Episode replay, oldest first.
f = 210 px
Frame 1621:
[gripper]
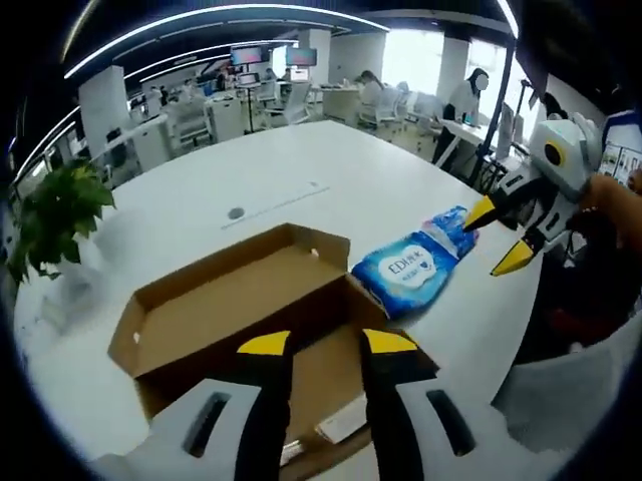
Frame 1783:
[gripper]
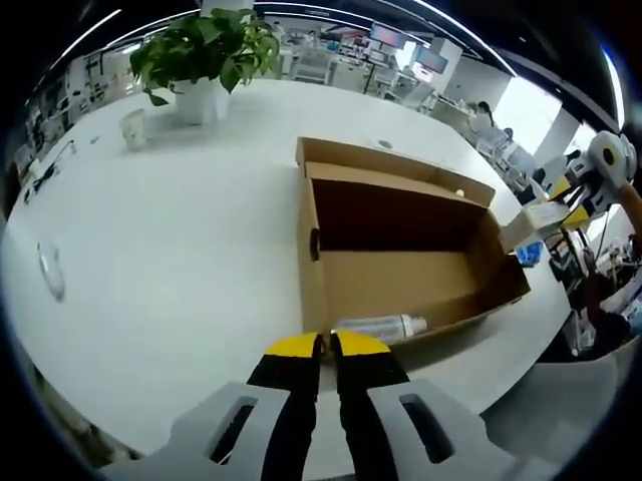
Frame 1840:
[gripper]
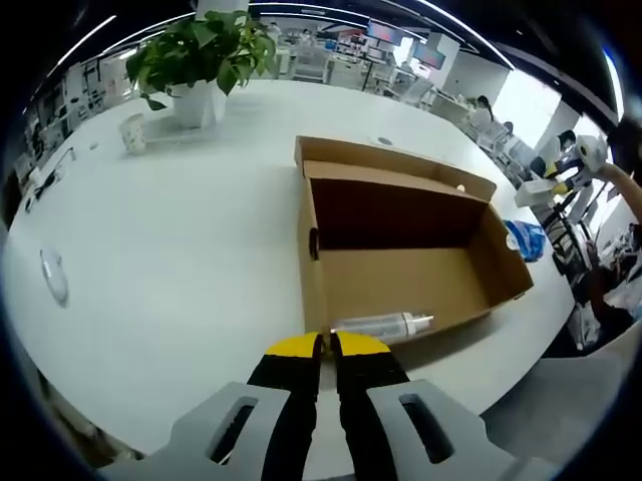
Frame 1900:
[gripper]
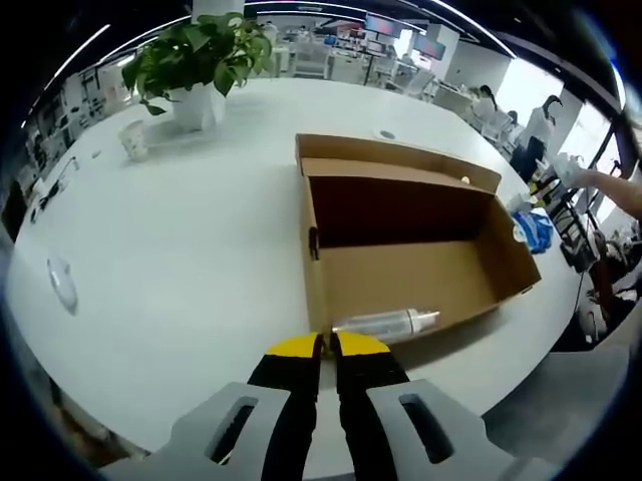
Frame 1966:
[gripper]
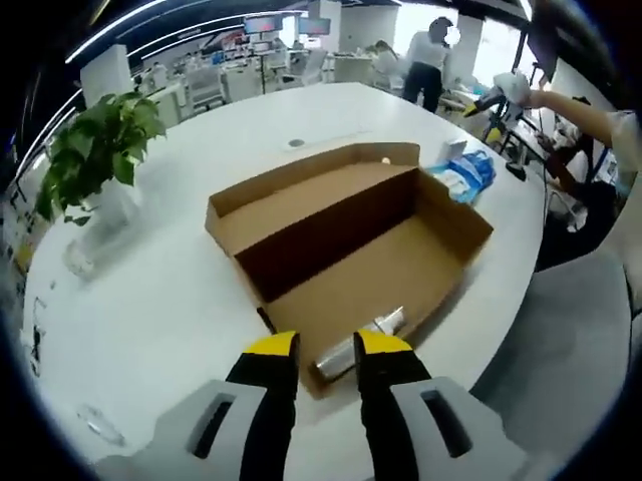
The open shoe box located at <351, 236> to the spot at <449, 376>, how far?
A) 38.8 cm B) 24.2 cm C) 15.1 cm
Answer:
B
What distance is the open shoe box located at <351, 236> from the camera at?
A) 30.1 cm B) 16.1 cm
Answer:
A
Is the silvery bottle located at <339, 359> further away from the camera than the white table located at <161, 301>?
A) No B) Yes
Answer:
A
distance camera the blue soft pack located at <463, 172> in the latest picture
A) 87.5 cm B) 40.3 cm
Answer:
B
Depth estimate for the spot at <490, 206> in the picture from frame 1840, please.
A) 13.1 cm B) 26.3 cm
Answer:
B
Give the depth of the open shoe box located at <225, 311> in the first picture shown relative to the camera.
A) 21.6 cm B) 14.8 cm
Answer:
A
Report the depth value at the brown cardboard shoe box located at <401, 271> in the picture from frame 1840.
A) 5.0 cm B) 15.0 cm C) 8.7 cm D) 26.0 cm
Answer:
D
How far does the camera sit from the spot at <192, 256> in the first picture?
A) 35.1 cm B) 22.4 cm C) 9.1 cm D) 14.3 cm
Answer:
A
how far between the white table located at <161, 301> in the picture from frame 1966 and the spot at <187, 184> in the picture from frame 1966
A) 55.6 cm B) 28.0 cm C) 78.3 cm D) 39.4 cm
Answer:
B
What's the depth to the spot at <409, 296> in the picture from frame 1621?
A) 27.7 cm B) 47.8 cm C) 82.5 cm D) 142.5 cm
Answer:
A
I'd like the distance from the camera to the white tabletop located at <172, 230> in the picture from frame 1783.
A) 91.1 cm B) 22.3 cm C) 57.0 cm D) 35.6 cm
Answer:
B
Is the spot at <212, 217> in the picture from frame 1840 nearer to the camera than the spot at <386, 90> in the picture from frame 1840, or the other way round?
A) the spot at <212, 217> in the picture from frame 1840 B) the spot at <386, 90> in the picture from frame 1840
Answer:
A
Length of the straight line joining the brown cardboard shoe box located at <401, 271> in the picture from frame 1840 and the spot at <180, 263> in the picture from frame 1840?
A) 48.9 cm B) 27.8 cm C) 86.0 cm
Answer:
B
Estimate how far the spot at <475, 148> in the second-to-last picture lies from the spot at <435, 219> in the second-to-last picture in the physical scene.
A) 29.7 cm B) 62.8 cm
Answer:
B
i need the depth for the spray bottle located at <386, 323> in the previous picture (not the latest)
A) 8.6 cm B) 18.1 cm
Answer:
B
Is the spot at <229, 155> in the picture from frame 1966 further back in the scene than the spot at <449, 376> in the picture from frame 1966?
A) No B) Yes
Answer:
B
